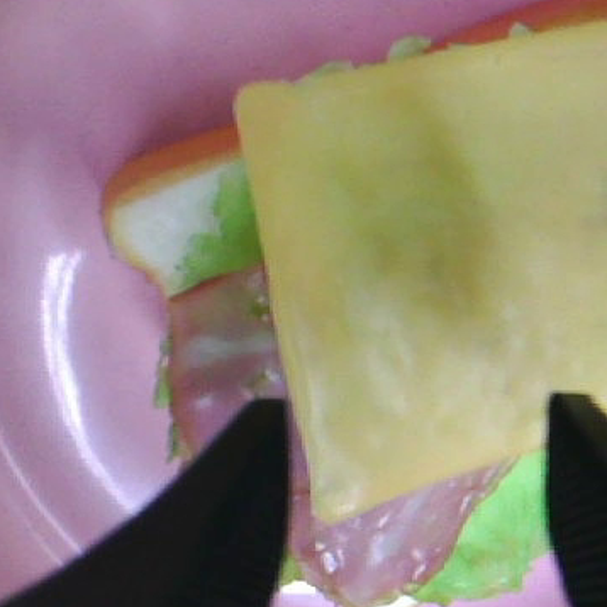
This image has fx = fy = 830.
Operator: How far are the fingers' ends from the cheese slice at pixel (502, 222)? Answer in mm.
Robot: 42 millimeters.
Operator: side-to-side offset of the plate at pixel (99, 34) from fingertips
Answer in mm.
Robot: Left by 50 millimeters.
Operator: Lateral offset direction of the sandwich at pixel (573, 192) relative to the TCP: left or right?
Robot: Right.
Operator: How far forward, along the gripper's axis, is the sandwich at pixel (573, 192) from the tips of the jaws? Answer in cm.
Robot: 3.4 centimeters.
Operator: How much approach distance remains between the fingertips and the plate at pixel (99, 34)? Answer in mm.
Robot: 37 millimeters.
